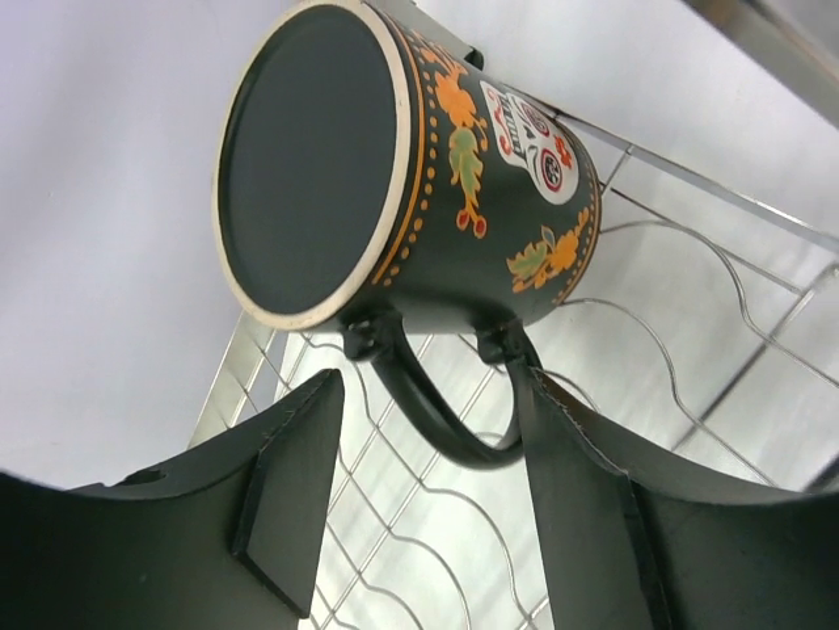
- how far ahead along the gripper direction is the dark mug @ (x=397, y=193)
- 0.023 m
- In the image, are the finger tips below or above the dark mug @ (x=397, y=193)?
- below
